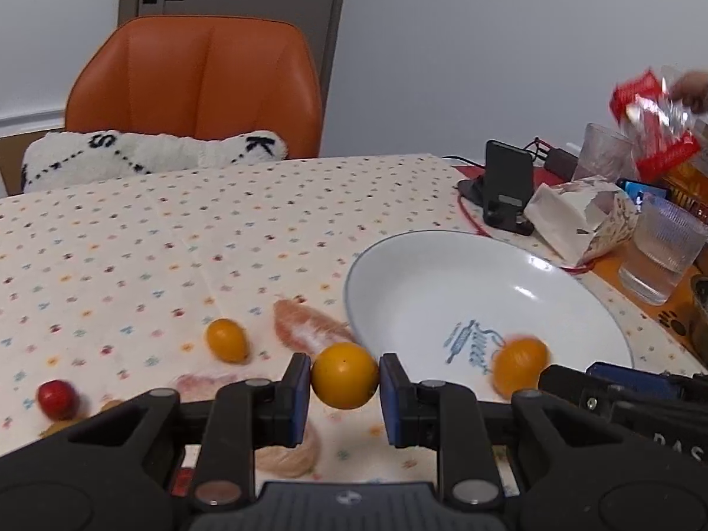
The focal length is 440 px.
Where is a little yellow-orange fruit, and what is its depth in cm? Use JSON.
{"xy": [343, 370], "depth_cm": 13.8}
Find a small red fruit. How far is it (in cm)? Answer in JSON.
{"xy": [58, 399], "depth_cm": 18.1}
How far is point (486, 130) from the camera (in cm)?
113.9
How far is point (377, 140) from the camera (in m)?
1.57
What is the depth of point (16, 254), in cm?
29.5
